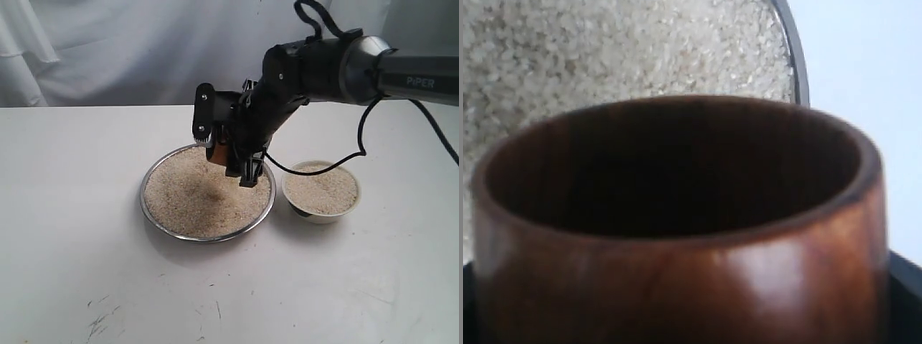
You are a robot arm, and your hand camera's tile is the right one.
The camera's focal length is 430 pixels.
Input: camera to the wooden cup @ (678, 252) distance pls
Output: 56 millimetres
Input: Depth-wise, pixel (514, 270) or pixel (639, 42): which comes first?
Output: pixel (514, 270)
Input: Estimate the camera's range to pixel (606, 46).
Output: 167 millimetres
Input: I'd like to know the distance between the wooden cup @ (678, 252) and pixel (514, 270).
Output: 25 millimetres
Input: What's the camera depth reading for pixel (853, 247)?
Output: 68 millimetres
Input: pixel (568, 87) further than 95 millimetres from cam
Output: yes
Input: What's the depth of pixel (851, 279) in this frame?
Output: 68 millimetres
